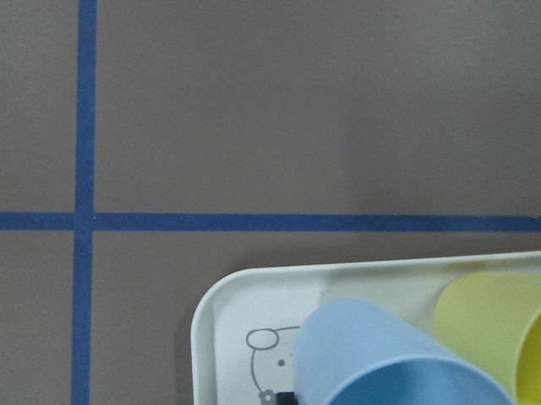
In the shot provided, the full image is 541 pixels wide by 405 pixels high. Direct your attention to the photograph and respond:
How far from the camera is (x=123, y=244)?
24.2 centimetres

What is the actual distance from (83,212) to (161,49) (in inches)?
4.52

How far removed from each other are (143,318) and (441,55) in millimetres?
263

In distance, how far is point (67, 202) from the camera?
241 millimetres

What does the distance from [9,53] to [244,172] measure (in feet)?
0.538

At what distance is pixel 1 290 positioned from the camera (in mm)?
233

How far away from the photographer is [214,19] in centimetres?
25.7

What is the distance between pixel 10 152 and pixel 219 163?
12.7 cm

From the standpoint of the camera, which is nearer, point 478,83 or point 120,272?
point 120,272

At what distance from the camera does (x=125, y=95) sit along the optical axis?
249 mm

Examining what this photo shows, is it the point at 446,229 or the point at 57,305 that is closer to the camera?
the point at 57,305

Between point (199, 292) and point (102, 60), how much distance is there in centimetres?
16.0

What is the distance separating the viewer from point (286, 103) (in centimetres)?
25.8

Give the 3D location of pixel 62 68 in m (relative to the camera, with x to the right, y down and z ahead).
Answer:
(-0.131, -0.086, 0.247)

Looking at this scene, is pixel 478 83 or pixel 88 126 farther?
pixel 478 83

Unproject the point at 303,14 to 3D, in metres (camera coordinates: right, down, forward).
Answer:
(0.022, -0.127, 0.263)

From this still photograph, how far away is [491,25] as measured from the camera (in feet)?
0.907

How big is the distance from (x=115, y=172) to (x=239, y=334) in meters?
0.127

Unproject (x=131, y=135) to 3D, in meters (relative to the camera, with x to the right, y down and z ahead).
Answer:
(-0.088, -0.044, 0.248)

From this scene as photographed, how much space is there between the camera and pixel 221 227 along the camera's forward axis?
24.9 cm

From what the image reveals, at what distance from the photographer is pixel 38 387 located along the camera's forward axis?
232 mm
